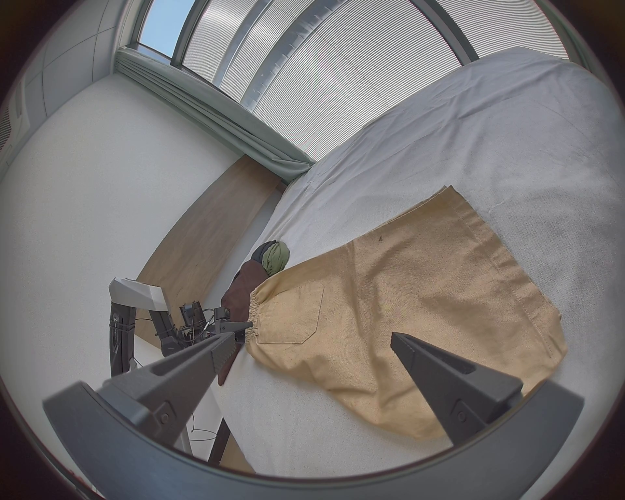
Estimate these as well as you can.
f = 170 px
**Question:** Do you think the spot at <367, 315> or the spot at <365, 153> is closer to the camera?
(1) the spot at <367, 315> (2) the spot at <365, 153>
**Answer:** 1

**Question:** I need to know: is the spot at <298, 240> nearer the camera than the spot at <353, 109> is?
(1) Yes (2) No
**Answer:** 1

**Question:** which one closer to camera, the spot at <303, 349> or the spot at <178, 228>?
(1) the spot at <303, 349> (2) the spot at <178, 228>
**Answer:** 1

**Question:** camera to the spot at <396, 319> distance pls
(1) 11.7 in (2) 7.0 in
**Answer:** 2

**Question:** How far is it from the spot at <353, 109> over to the spot at <367, 315>?
(1) 31.1 in (2) 47.8 in
**Answer:** 2

